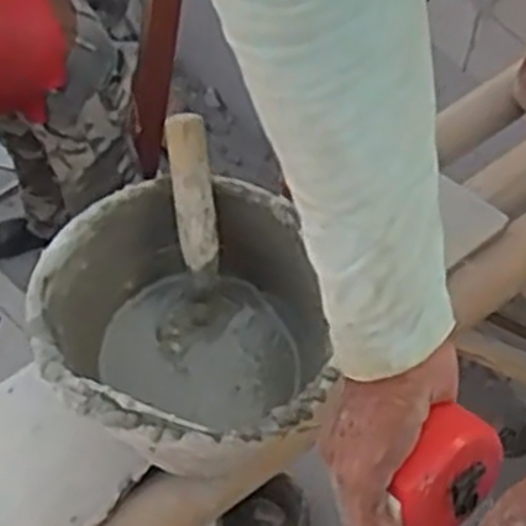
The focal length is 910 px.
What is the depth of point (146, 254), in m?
0.67
